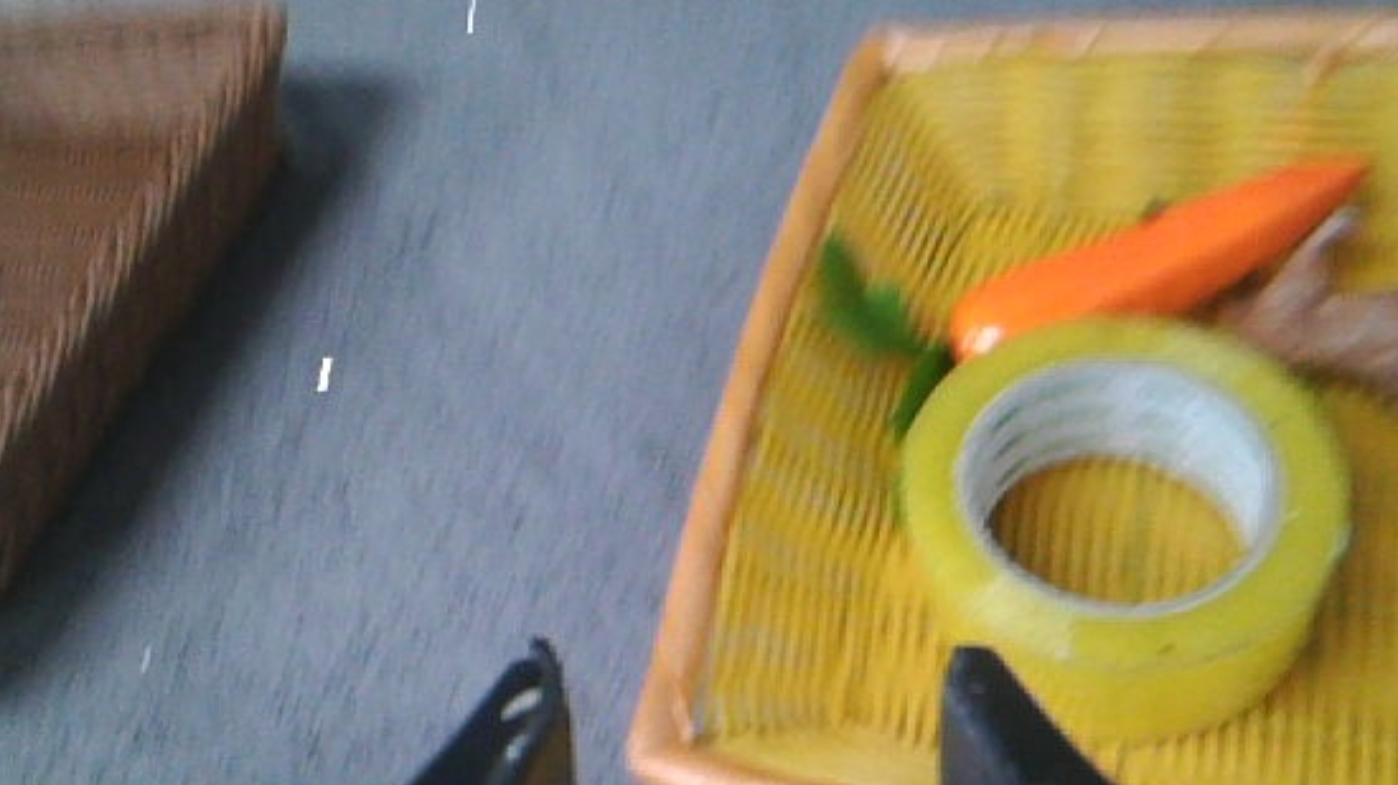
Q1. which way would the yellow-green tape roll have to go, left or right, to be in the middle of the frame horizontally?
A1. left

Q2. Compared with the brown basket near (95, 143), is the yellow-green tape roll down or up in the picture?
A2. down

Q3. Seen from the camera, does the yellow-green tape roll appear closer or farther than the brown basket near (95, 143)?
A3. closer

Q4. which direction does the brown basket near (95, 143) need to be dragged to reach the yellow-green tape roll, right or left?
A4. right

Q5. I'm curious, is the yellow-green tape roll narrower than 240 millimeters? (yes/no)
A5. yes

